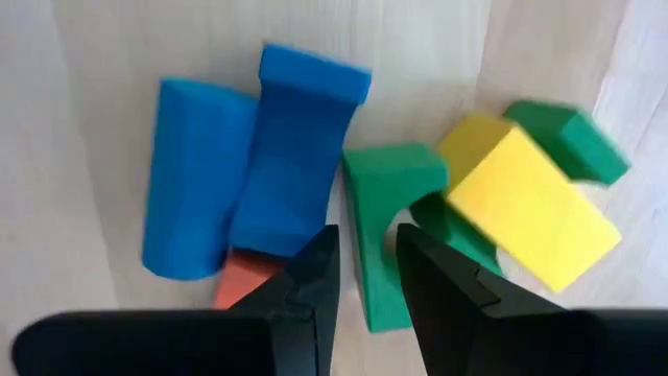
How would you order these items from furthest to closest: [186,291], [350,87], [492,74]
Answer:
[186,291] → [492,74] → [350,87]

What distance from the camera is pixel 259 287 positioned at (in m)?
0.066

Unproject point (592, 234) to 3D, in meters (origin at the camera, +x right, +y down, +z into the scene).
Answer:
(0.088, 0.015, 0.112)

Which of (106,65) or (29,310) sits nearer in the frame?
(106,65)

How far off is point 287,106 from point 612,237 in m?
0.116

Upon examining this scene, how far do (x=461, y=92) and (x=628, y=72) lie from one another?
2.51 inches

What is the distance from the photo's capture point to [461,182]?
0.102 metres

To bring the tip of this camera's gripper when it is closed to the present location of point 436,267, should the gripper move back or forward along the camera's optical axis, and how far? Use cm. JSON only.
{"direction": "back", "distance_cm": 3.5}

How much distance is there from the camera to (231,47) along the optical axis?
11.2 cm

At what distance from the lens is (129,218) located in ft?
0.425

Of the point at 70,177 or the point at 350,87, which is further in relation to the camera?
the point at 70,177

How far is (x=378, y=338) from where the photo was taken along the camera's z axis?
0.159 metres

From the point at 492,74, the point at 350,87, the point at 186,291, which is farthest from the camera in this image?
the point at 186,291

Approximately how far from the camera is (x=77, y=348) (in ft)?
0.116

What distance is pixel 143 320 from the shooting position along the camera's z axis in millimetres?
35

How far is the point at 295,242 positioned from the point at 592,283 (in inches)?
5.72

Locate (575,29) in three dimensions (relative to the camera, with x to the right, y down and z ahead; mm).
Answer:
(86, -56, 118)

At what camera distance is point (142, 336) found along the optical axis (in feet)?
0.114

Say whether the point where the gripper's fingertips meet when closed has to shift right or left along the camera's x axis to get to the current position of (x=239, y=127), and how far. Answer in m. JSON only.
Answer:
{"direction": "left", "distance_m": 0.037}

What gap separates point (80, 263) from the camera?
135mm

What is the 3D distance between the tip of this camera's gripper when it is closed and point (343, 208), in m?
0.027

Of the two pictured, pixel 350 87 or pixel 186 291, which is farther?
pixel 186 291

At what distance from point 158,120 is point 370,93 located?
70 millimetres

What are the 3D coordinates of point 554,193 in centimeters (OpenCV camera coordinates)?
(7.0, 0.1, 10.5)

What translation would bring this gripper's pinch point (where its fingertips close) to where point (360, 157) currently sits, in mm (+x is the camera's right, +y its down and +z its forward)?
(-1, -29, 0)

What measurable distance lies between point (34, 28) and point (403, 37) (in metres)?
0.119

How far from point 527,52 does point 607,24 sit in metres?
0.029
